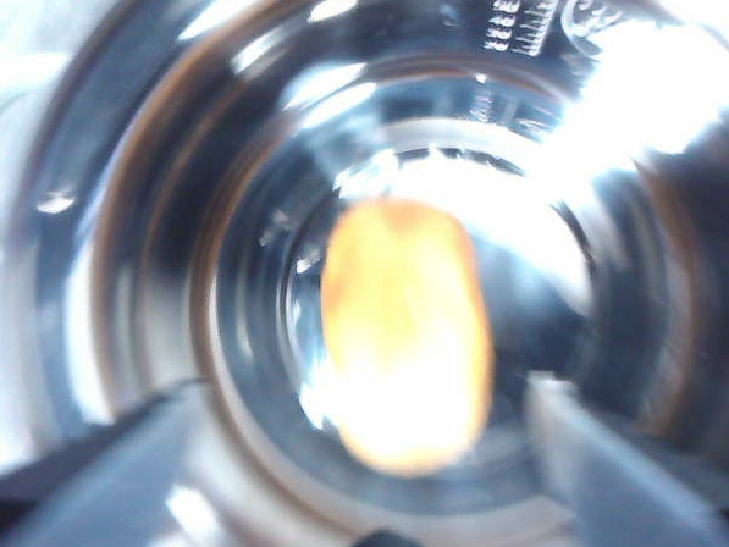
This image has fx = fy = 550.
### How far do I shift left or right to line up with the potato?
0.3 inches to the right

### Tell me the along-axis distance from the gripper's tips to the potato.
~1.3 inches

